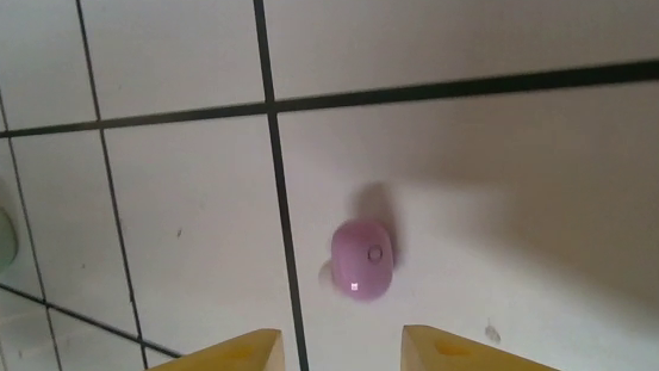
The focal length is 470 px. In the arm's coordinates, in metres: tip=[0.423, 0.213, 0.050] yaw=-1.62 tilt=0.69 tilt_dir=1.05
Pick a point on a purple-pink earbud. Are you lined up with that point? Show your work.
Purple-pink earbud: at (364, 260)
Spot straight below the gripper: (423, 290)
Gap right in the picture ~ -0.011 m
Gap up in the picture ~ 0.010 m
Picture right, in the arm's axes = (cos(yaw), sin(yaw)) = (cos(-1.62), sin(-1.62)) = (-0.049, -0.999)
Picture up, in the arm's axes = (-sin(yaw), cos(yaw)) = (0.999, -0.049)
Move = gap right * picture right + gap up * picture up = -0.011 * (-0.049, -0.999) + 0.010 * (0.999, -0.049) = (0.011, 0.010) m
New position = tip + move = (0.423, 0.213) + (0.011, 0.010) = (0.434, 0.223) m
Length of the move = sqrt(0.011**2 + 0.010**2) = 0.015 m
Lined up (within 0.02 m)? 0.015 < 0.02, so yes
